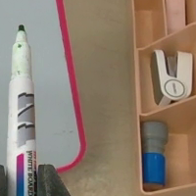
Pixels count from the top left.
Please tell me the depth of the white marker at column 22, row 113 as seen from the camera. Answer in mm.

About 152 millimetres.

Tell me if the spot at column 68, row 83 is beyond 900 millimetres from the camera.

No.

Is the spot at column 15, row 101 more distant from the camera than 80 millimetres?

Yes.

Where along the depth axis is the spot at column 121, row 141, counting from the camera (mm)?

About 474 millimetres.

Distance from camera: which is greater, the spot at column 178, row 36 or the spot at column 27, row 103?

The spot at column 178, row 36.

